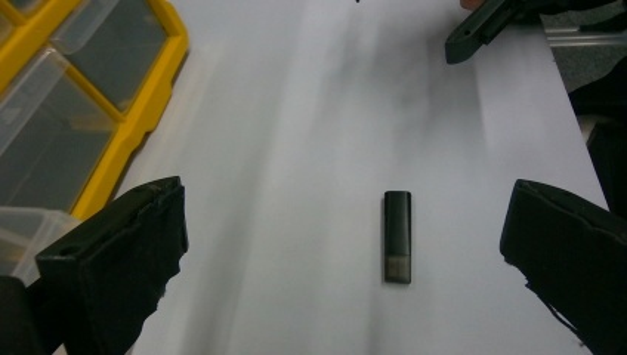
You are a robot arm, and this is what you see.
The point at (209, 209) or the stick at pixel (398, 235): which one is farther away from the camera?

The point at (209, 209), by depth.

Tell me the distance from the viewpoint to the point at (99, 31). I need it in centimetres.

Around 26.0 cm.

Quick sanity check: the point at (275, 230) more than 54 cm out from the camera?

no

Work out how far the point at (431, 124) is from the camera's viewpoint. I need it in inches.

It's roughly 10.1 in from the lens.

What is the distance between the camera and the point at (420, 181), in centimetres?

Estimated at 23.3 cm.

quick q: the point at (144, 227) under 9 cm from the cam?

yes

